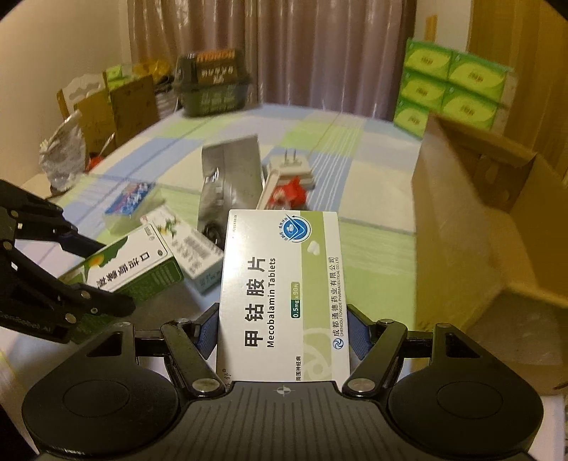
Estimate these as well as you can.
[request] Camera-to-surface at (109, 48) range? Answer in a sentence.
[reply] Measured from the camera, the surface at (109, 48) is 1.148 m away.
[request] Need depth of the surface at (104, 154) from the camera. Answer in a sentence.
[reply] The camera is separated from the surface at (104, 154) by 0.966 m.
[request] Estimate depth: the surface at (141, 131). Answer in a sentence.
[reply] The distance from the camera to the surface at (141, 131) comes out to 1.153 m.
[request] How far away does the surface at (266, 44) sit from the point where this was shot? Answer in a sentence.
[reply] The surface at (266, 44) sits 1.162 m from the camera.
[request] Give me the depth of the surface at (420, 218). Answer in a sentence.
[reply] As far as I can tell, the surface at (420, 218) is 0.290 m from the camera.
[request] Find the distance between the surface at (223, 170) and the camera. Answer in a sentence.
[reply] The depth of the surface at (223, 170) is 0.299 m.
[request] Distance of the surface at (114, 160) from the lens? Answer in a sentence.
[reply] The distance between the lens and the surface at (114, 160) is 0.454 m.
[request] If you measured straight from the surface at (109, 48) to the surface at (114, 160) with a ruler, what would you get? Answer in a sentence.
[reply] The real-world distance between the surface at (109, 48) and the surface at (114, 160) is approximately 1.610 m.
